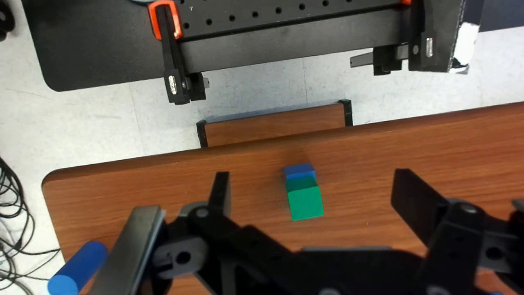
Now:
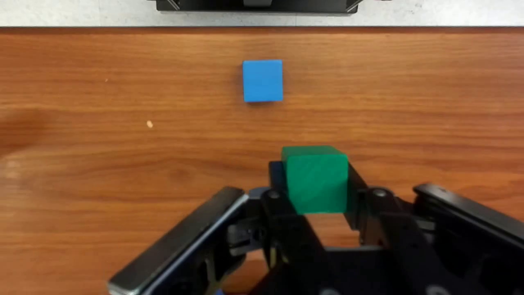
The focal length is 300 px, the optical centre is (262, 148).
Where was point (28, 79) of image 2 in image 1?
[126, 199]
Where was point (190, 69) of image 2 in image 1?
[241, 176]
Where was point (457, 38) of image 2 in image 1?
[439, 125]
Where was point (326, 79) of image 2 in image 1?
[343, 168]
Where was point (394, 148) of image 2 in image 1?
hidden
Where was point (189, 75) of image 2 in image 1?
[241, 180]
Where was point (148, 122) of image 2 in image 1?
hidden
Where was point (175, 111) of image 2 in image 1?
[234, 206]
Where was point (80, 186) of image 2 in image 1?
hidden
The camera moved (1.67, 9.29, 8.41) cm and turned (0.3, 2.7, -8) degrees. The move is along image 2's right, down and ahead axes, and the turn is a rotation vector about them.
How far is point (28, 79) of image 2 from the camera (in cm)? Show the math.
Match in image 1: (126, 199)
Lens distortion: small
Without the rotation = (126, 199) rotated by (-0.3, -2.7, 8) degrees = (102, 181)
Disparity in y = 181 - 79 = 102 px
Pixels from centre = 181 - 148 = 33 px
Depth = (focal length · move down - pixels from centre · move ahead) / disparity = (300 · 9.29 - 33 · 8.41) / 102 = (2787 - 277.53) / 102 = 2509.47 / 102 = 24.6 cm
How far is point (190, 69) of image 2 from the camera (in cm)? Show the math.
Match in image 1: (241, 176)
Lens distortion: small
Without the rotation = (241, 176) rotated by (-0.3, -2.7, 8) degrees = (223, 174)
Disparity in y = 174 - 69 = 105 px
Pixels from centre = 174 - 148 = 26 px
Depth = (focal length · move down - pixels from centre · move ahead) / disparity = (300 · 9.29 - 26 · 8.41) / 105 = (2787 - 218.66) / 105 = 2568.34 / 105 = 24.5 cm
